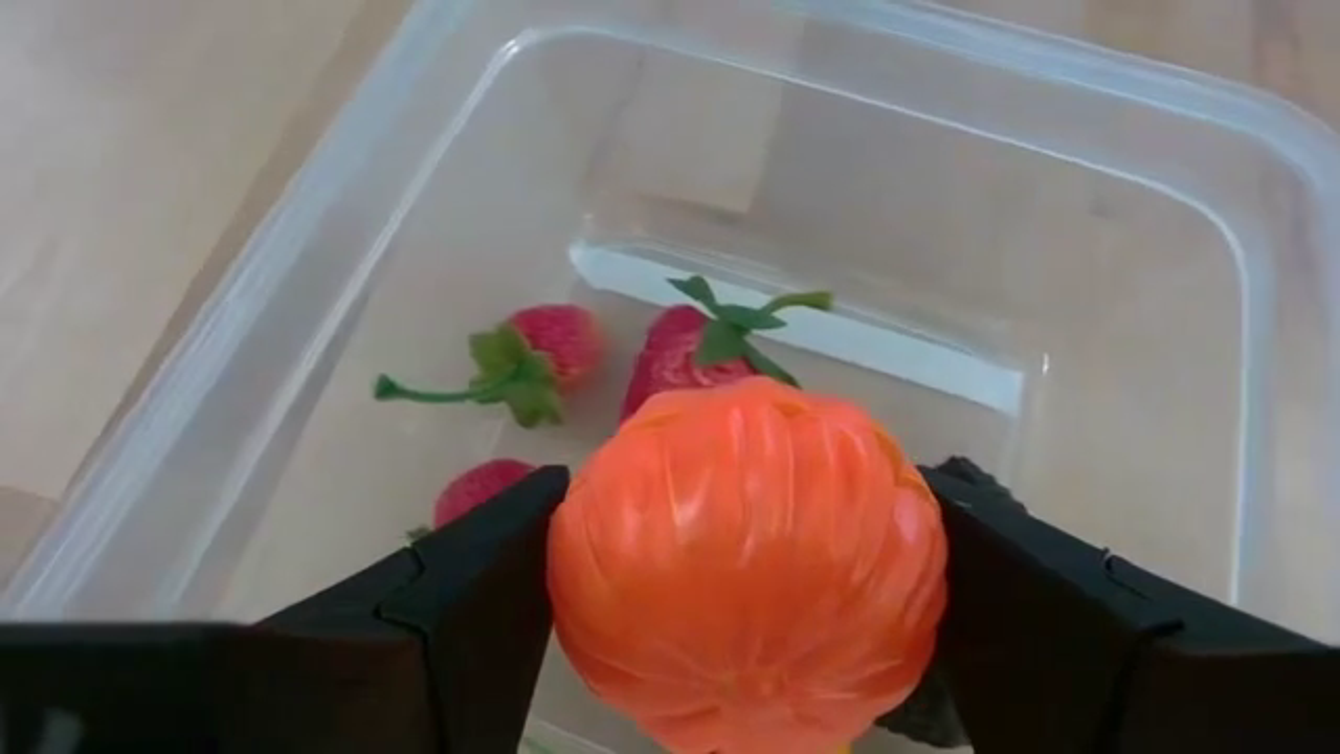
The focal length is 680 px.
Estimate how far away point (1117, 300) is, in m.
0.155
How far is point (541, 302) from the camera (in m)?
0.178
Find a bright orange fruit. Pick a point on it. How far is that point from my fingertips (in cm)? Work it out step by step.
Where the fingertips would meet: at (739, 502), depth: about 11.0 cm
Bright orange fruit: at (746, 564), depth: about 7.8 cm
Forward = object depth - fingertip depth = 7.8 - 11.0 = -3.2 cm
Right of the fingertips: about -0.2 cm
Down from the fingertips: about 0.2 cm
Distance = sqrt(forward^2 + right^2 + down^2) = sqrt((-3.2)^2 + (-0.2)^2 + 0.2^2) = 3.2 cm
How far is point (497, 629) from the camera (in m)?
0.076
